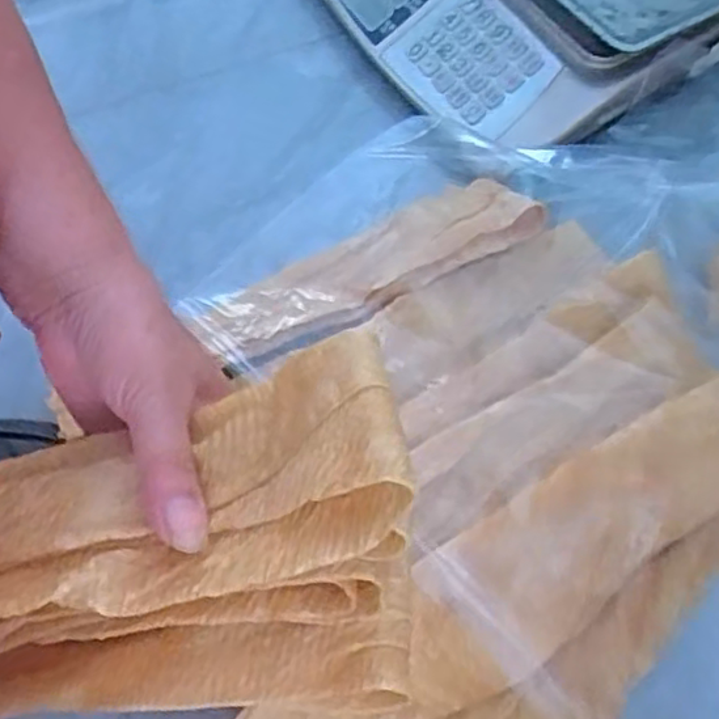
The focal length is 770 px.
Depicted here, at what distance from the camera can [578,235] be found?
1.823ft

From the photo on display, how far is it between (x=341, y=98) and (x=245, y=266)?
206 millimetres

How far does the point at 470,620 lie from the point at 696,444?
17.6 centimetres

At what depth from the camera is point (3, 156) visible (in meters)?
0.274

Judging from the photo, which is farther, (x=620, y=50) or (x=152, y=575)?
(x=620, y=50)

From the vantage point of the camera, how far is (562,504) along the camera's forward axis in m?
0.468

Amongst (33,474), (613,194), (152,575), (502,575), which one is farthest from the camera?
(613,194)

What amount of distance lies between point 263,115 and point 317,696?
533 millimetres

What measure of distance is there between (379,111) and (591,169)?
191 millimetres

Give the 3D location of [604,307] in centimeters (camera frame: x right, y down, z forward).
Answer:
(16.3, -3.7, 52.9)

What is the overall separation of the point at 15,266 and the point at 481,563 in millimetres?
299

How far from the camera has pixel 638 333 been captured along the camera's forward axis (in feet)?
1.695

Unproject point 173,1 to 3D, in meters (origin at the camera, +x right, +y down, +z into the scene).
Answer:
(-0.186, -0.358, 0.728)

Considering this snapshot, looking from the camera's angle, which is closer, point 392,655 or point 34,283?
point 392,655

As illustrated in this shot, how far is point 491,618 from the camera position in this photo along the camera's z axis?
44.8cm

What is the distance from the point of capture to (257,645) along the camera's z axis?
0.917ft

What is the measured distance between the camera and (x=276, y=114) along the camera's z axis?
26.56 inches

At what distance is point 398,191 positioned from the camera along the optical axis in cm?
56.7

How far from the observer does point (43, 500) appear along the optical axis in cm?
29.0

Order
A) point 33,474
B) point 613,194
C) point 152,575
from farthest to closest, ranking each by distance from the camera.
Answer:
point 613,194, point 33,474, point 152,575

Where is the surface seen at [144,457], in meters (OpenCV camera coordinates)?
(-0.079, 0.036, 0.278)

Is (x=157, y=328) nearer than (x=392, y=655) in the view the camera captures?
No

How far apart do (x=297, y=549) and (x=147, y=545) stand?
6.2 centimetres
